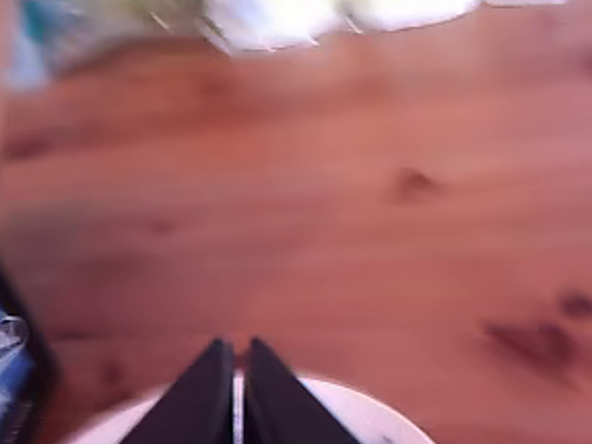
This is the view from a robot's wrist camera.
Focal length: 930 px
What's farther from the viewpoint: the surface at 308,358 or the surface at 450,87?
the surface at 450,87
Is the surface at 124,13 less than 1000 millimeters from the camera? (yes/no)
yes
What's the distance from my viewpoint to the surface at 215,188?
566 millimeters
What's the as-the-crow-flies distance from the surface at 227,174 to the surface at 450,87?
147 millimeters
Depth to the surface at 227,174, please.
575 millimeters
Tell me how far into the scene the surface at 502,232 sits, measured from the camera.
461 millimeters
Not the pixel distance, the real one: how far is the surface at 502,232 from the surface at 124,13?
397 millimeters
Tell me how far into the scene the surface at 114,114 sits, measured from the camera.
691 millimeters
